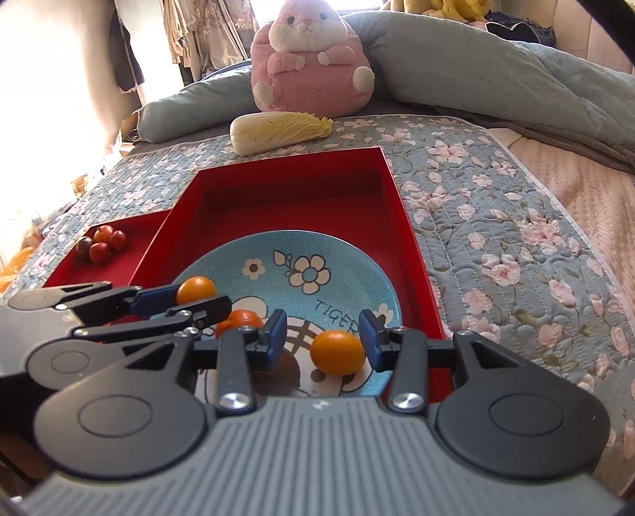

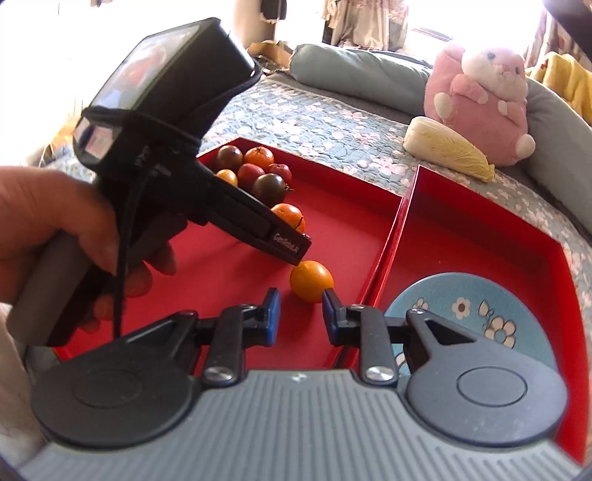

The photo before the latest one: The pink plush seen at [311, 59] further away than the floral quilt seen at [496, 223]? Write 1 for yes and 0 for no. 1
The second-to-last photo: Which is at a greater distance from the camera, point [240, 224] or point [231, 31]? point [231, 31]
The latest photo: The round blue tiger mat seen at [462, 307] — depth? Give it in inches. 8.6 in
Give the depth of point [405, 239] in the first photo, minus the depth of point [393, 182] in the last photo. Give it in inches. -6.2 in
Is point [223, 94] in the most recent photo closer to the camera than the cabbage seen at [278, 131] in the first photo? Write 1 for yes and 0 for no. 1
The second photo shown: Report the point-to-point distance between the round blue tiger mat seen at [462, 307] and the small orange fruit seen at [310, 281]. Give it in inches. 5.8 in
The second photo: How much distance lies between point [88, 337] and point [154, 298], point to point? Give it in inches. 2.7 in
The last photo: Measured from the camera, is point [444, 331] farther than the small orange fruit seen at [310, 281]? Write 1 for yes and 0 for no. 0
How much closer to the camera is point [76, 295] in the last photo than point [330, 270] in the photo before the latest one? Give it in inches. 6.6 in
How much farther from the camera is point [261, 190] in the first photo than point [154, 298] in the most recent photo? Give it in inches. 6.7 in
